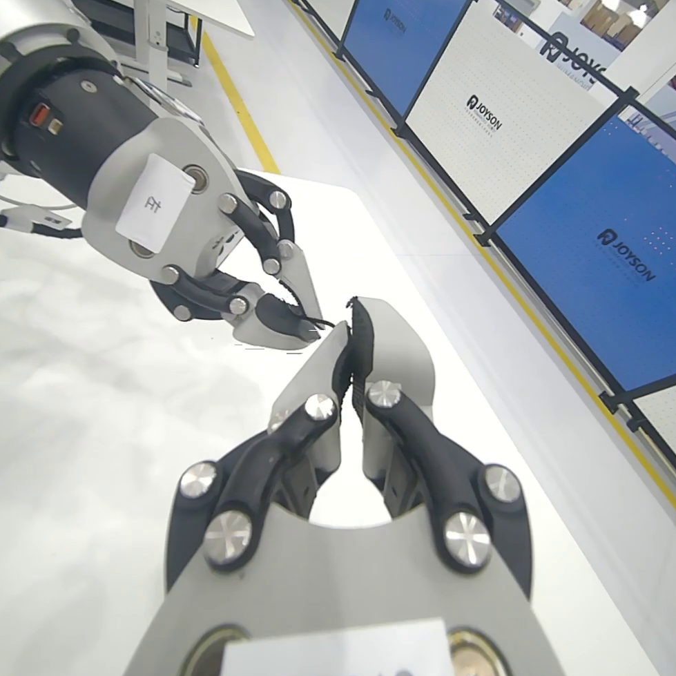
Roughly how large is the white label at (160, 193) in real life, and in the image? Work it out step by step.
True size ≈ 3.9 cm
Edge pixels: (136, 242), (174, 165)
Apparent size = √((174 - 136)² + (242 - 165)²) = 86 px
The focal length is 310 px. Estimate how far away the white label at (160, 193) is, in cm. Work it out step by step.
Depth = focal length · true size / apparent size = 310 · 3.9 / 86 = 14.1 cm
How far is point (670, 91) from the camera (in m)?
2.127
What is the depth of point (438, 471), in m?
0.069
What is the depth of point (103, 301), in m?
0.321
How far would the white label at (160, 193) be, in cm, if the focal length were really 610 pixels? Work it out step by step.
Depth = focal length · true size / apparent size = 610 · 3.9 / 86 = 27.7 cm
